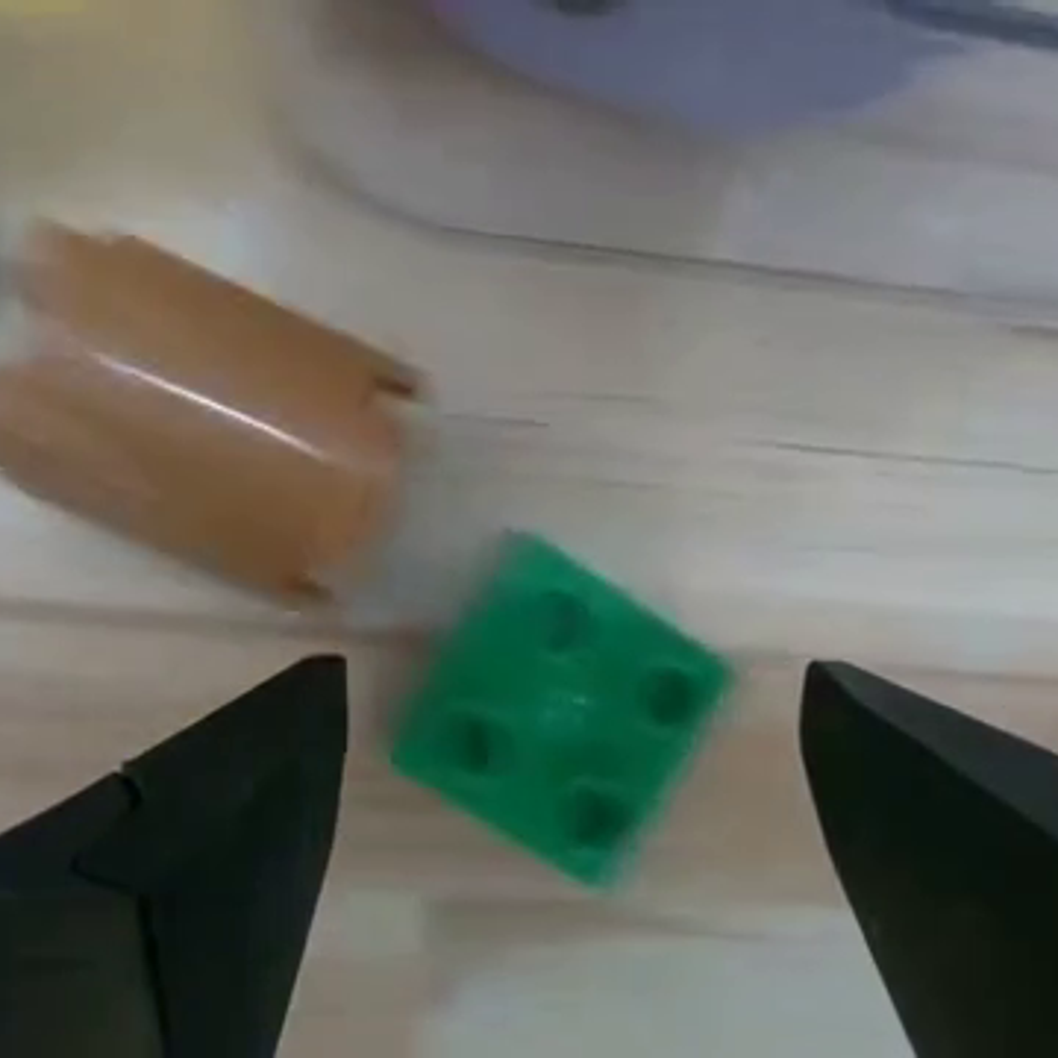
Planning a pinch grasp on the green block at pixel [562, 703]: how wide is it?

0.030 meters

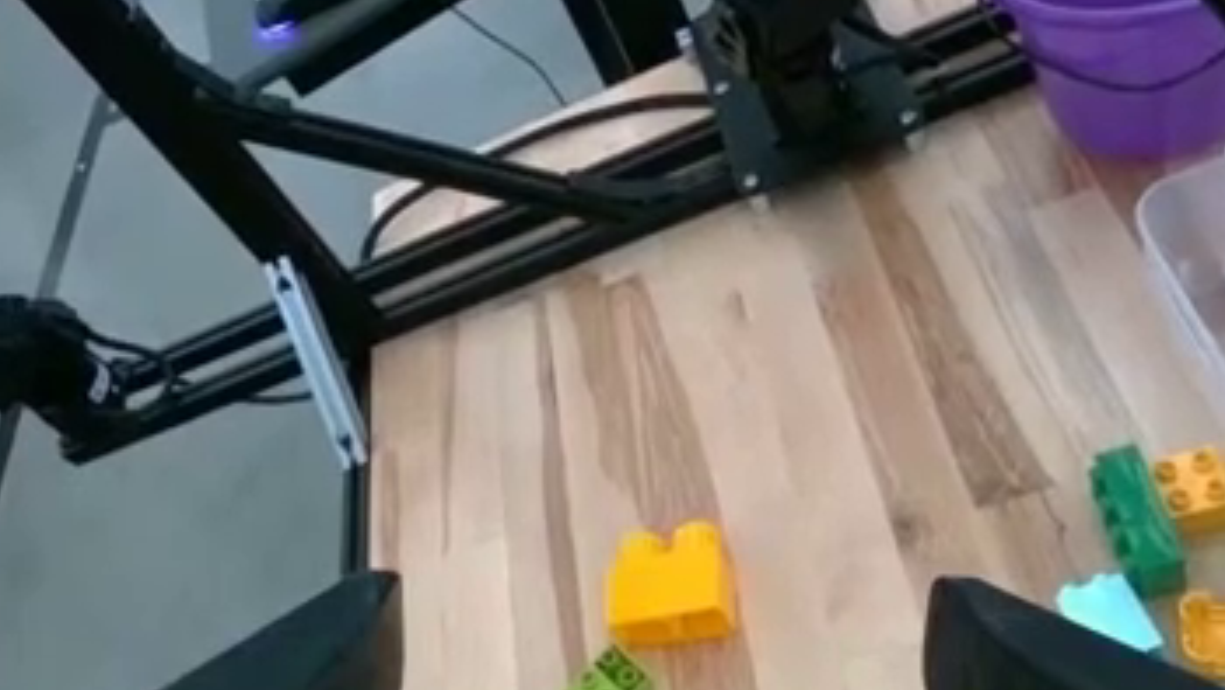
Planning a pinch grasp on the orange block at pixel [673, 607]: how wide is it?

0.066 meters

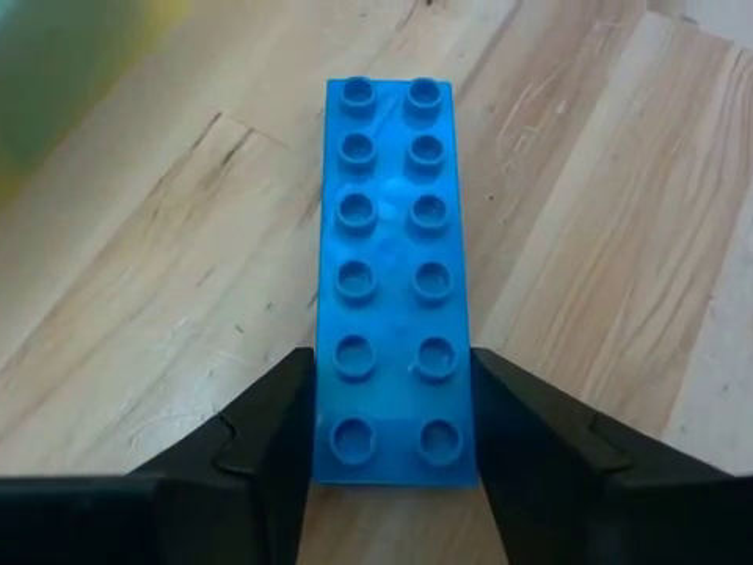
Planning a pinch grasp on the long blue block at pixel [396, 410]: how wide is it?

0.029 meters

